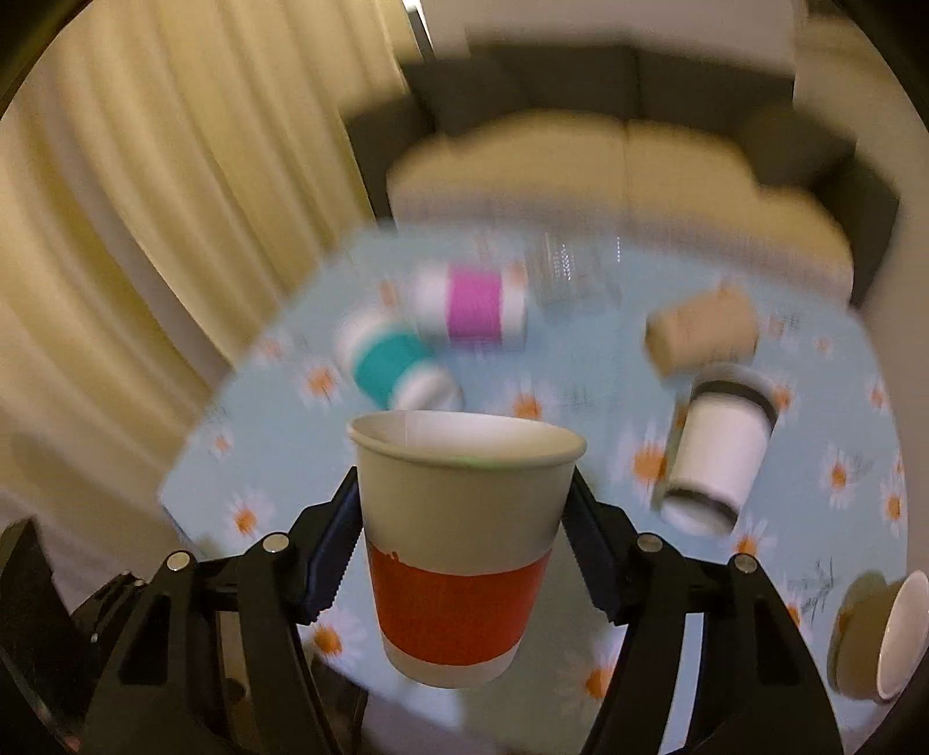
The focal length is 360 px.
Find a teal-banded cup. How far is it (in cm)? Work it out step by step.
Pixel: (378, 349)
Opposite edges: (369, 397), (422, 343)
Apparent span = sqrt((422 - 369)^2 + (397 - 343)^2) = 76 px
Actual span: about 5.8 cm
Distance = focal length * actual span / apparent span = 360 * 5.8 / 76 = 27.5 cm
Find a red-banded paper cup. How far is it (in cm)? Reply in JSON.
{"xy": [463, 496], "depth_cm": 7.4}
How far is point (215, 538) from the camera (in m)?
0.250
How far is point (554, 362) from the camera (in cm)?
30.0
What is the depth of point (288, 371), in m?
0.358
